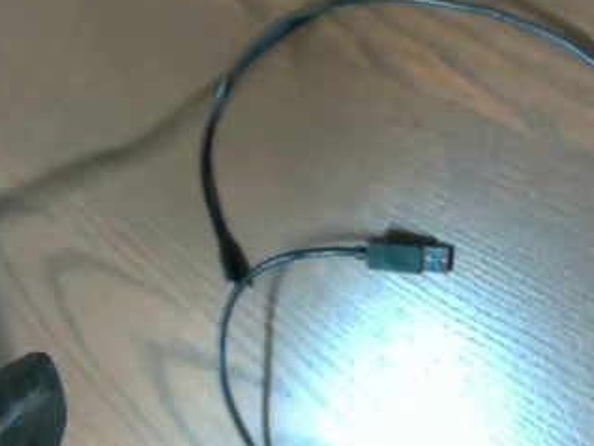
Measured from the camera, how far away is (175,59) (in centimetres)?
38.5

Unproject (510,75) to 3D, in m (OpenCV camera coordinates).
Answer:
(0.100, -0.069, 0.273)

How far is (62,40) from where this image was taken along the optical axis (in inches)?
17.41

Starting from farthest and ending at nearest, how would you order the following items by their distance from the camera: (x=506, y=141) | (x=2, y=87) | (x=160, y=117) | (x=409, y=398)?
(x=2, y=87) → (x=160, y=117) → (x=409, y=398) → (x=506, y=141)

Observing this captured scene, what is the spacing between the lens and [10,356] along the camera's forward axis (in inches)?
19.04

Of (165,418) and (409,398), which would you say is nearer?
(409,398)

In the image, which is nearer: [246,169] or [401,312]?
[401,312]

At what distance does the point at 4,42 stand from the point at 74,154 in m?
0.122

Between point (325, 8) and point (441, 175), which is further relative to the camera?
point (325, 8)

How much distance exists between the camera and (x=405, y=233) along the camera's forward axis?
0.304 meters

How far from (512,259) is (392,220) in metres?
0.063

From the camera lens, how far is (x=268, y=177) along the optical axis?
349 millimetres

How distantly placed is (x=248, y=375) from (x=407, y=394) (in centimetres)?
10.0

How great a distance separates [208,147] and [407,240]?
0.457 ft

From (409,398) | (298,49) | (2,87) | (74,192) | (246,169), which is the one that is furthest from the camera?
(2,87)

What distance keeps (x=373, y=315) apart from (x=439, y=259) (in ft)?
0.157

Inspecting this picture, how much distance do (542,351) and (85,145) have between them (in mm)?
324

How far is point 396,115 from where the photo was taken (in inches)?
12.00

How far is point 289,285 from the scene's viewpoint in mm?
343

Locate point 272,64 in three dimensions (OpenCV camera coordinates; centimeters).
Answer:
(-1.3, -9.0, 34.5)

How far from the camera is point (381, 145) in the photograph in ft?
1.015

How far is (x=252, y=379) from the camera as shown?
0.359 meters

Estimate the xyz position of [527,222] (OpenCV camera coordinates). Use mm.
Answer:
(106, 0, 271)
